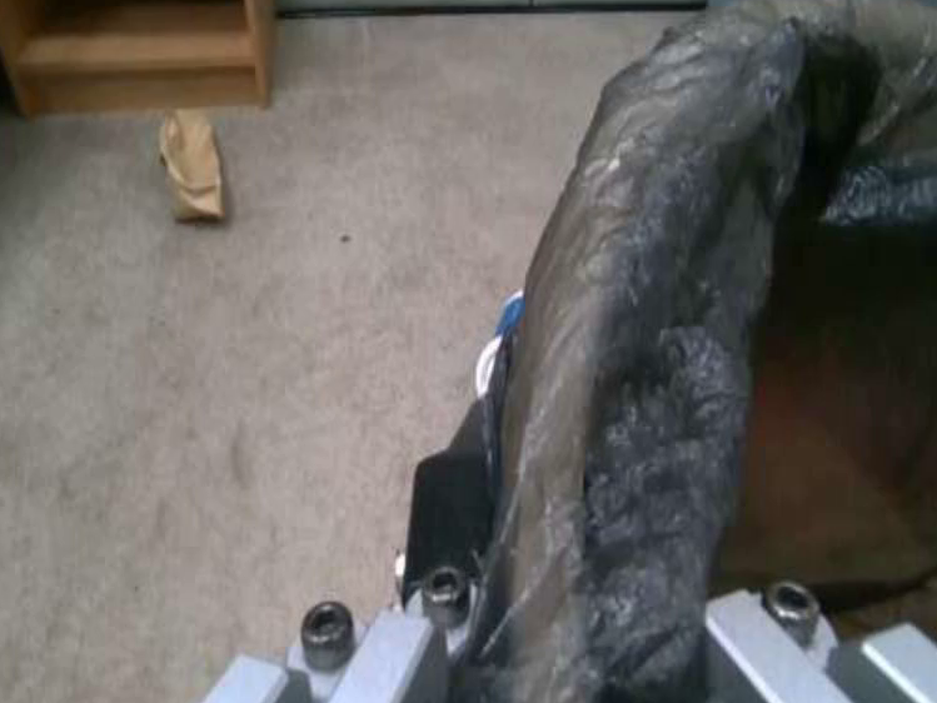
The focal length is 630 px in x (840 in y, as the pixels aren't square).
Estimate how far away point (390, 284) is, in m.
0.899
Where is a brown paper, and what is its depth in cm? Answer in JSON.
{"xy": [188, 136], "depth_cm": 99.5}
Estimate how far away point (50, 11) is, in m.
1.149
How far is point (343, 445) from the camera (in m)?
0.728
